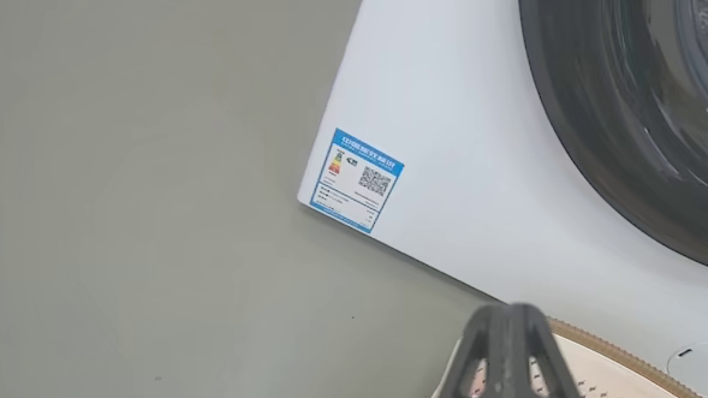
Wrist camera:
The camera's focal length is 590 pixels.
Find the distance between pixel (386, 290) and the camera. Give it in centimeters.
About 62.0 centimeters.
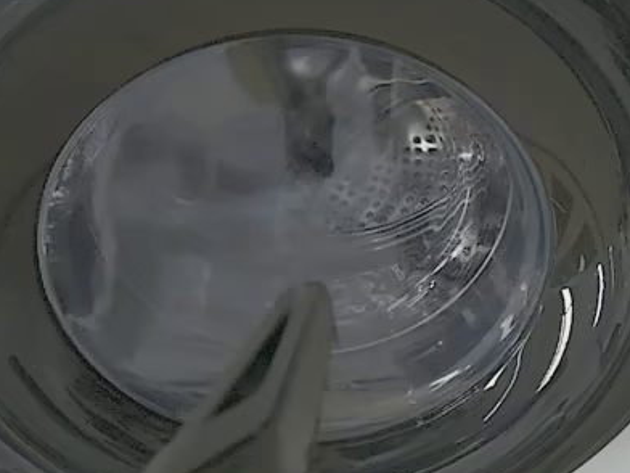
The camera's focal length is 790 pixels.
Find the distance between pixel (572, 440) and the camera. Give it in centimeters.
About 52.2 centimeters.
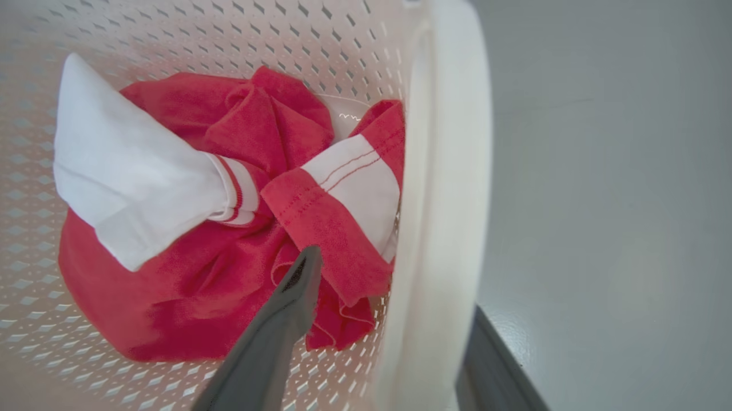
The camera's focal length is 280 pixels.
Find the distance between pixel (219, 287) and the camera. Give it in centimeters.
About 15.3 centimeters.
